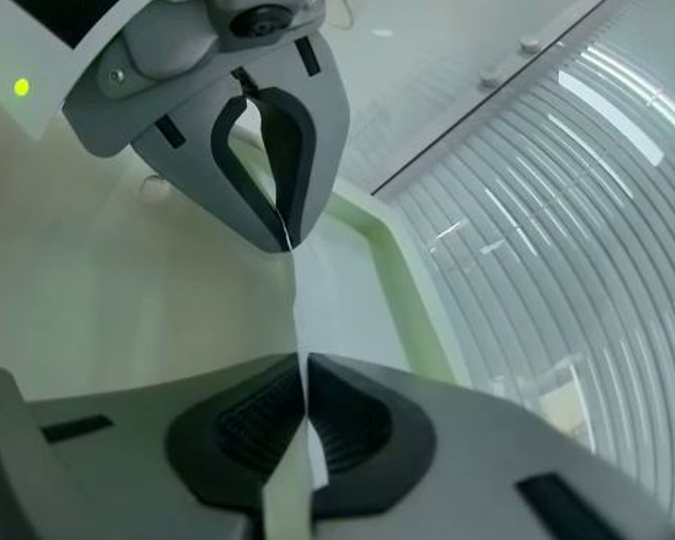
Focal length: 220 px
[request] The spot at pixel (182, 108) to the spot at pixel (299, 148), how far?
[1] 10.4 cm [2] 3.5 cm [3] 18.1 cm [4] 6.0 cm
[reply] 4
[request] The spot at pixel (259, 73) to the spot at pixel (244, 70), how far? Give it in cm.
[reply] 0.6 cm
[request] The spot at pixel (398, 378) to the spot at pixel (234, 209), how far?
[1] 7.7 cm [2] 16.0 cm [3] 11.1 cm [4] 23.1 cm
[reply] 3
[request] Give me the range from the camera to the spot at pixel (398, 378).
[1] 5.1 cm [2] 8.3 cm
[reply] 2
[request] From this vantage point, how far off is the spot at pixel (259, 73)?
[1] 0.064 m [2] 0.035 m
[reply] 1
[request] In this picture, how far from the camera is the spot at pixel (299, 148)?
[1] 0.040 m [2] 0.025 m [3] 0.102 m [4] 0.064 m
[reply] 3
